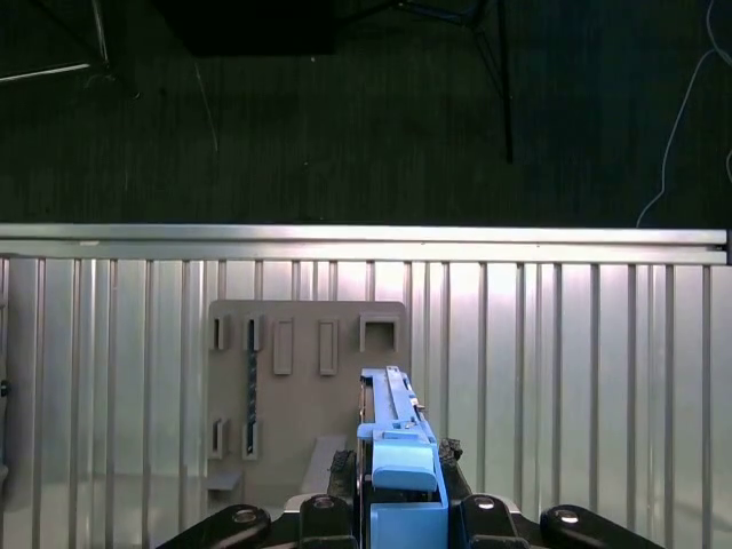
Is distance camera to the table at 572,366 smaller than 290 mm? no
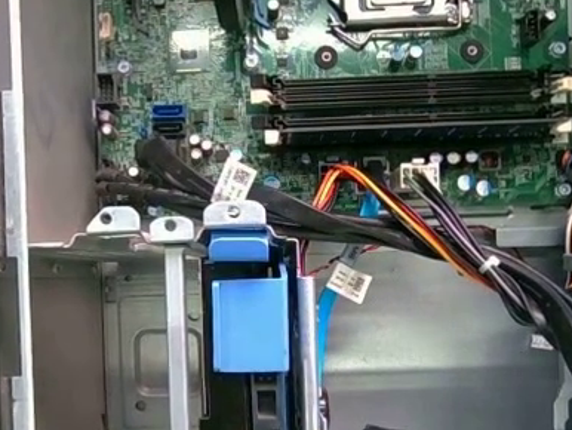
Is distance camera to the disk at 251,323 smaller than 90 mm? no
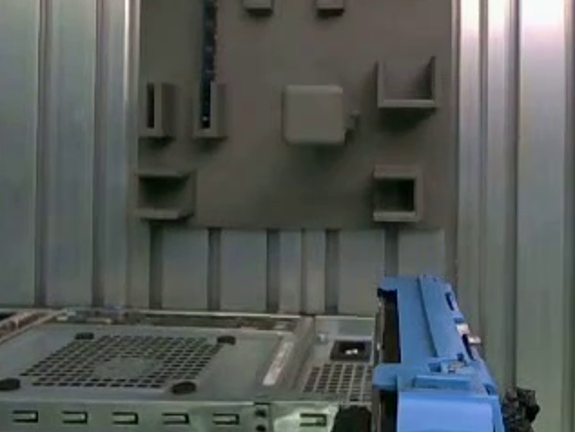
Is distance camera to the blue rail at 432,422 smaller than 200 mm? yes
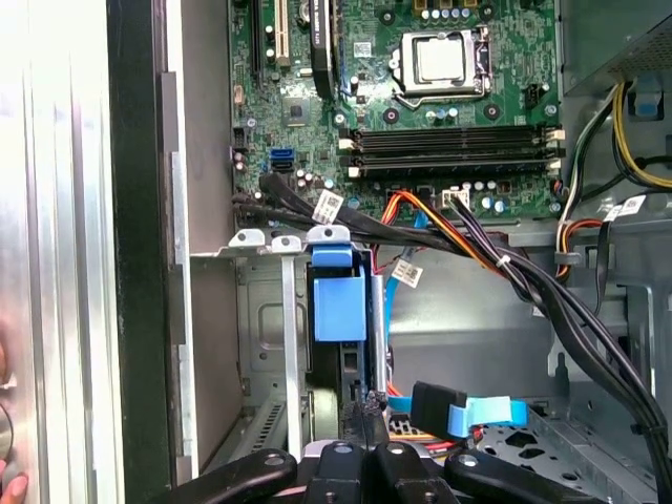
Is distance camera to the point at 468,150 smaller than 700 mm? yes
